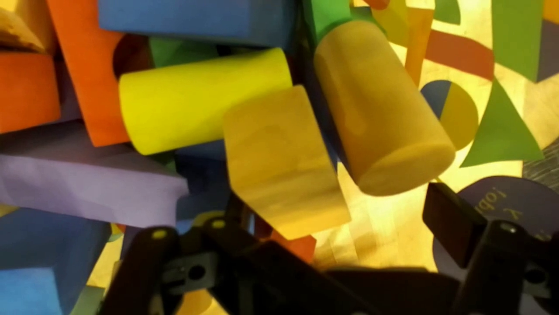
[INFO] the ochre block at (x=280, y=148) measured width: 38 millimeters
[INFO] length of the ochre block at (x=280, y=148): 70 millimeters
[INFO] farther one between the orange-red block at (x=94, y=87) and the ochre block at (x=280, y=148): the orange-red block
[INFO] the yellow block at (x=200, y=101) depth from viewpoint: 137 millimeters
